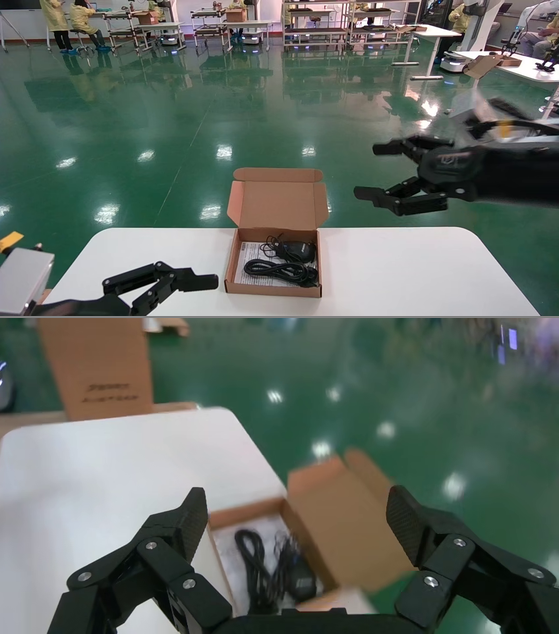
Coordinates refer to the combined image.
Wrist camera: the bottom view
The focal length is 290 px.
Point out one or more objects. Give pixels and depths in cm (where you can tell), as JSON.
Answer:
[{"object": "box", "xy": [343, 509], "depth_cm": 57.8}, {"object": "cables", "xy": [263, 568]}, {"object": "tall carton", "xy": [99, 364], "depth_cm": 128.5}]

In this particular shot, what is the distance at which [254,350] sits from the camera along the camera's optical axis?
9.364 feet

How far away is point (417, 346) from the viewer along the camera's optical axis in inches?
125.41

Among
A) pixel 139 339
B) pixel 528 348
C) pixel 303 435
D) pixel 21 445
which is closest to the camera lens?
pixel 21 445

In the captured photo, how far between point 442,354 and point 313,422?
2.010 meters

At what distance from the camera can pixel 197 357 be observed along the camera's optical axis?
268.6 cm

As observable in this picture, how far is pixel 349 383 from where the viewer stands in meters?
2.531

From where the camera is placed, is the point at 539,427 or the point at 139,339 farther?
the point at 539,427

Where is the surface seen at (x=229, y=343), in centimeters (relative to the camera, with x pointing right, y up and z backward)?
(-52.9, 139.7, -293.6)

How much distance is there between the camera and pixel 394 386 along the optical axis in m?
2.524

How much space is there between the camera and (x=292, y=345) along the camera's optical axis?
301.3 centimetres

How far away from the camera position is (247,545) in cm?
56.9

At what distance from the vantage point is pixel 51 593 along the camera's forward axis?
1.541 feet

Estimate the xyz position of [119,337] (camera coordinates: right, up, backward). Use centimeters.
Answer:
(-71.1, 62.3, -124.8)

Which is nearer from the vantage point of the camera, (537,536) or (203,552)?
(203,552)

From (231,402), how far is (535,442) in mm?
2249

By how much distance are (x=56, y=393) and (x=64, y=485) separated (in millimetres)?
1862

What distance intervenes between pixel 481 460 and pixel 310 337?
7.126 ft
